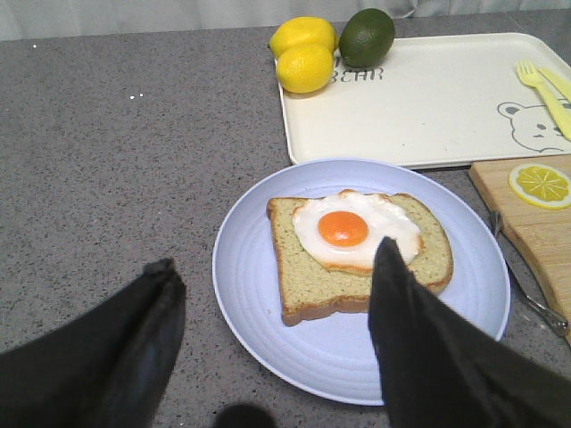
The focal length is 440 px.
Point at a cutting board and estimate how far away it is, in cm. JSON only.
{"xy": [538, 231], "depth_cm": 37.4}
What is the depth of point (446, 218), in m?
0.385
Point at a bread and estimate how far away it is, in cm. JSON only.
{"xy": [314, 292], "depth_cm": 32.8}
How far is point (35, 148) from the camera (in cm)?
48.6
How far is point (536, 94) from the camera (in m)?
0.541
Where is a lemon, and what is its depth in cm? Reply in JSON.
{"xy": [302, 30], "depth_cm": 54.9}
